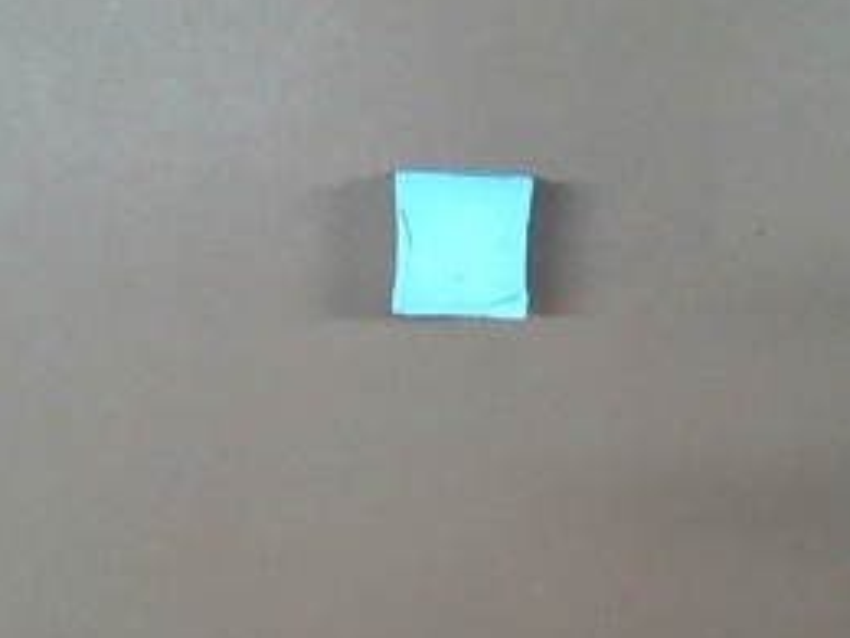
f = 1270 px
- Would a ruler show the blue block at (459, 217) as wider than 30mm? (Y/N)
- Y.
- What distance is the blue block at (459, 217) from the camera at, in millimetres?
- 591mm or so.
